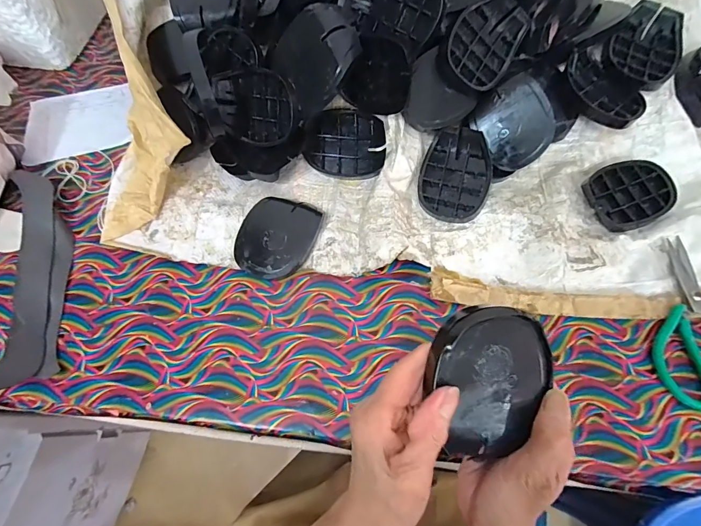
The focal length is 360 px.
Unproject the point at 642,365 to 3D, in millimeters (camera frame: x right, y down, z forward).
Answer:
(319, 113, 401)

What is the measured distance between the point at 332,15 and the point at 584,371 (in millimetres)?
484

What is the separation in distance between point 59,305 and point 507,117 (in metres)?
0.600

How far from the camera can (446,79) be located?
0.463 metres

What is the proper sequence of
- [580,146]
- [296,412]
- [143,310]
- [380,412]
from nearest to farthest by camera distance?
[380,412] → [296,412] → [143,310] → [580,146]

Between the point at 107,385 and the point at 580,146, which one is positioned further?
the point at 580,146

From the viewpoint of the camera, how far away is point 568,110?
1.570 feet

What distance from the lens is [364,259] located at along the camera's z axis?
1.427ft

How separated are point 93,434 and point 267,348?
2.086ft

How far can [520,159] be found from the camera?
0.465 metres

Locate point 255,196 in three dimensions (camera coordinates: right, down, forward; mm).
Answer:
(-131, -90, 489)

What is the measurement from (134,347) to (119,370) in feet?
0.093

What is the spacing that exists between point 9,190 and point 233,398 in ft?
1.433

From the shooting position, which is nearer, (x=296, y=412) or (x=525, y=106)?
(x=296, y=412)

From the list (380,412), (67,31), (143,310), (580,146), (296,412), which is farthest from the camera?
(67,31)

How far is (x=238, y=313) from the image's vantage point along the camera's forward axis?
0.423 meters

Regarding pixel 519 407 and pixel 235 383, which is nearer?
pixel 519 407

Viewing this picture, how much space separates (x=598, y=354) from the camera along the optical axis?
0.405m

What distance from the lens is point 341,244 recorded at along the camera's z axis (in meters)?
0.451

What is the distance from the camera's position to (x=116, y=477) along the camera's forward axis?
82.8 centimetres

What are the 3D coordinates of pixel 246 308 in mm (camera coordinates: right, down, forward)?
(-125, 55, 425)

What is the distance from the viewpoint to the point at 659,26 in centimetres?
50.0

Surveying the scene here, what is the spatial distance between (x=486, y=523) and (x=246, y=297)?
1.042ft
